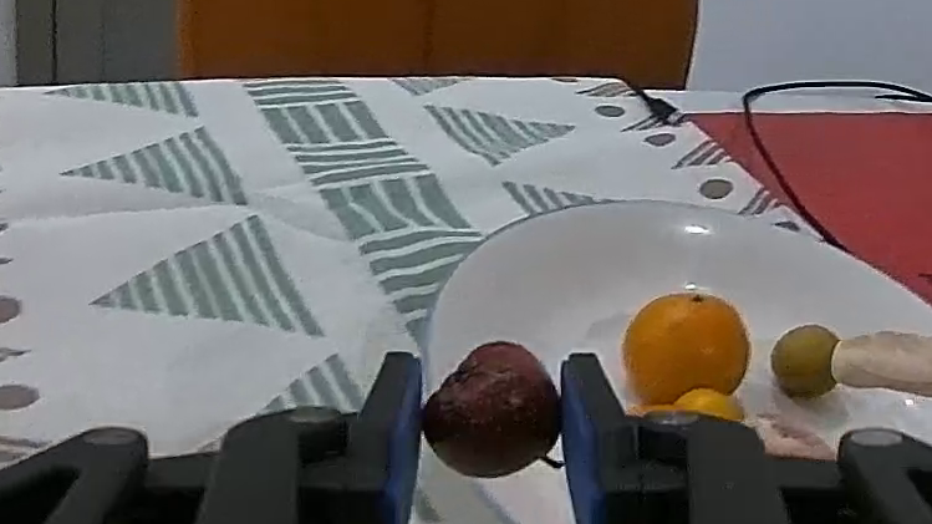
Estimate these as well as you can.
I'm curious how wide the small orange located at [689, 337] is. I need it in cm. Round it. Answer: Around 4 cm, I'd say.
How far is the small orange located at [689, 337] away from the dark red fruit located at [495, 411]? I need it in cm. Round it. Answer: Just about 17 cm.
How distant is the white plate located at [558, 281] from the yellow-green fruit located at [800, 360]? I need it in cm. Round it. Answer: Looks like 9 cm.
